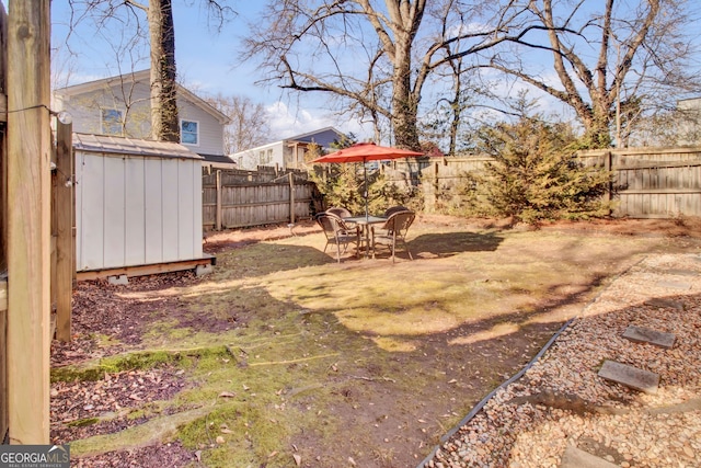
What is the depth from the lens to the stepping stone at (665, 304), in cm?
392.4
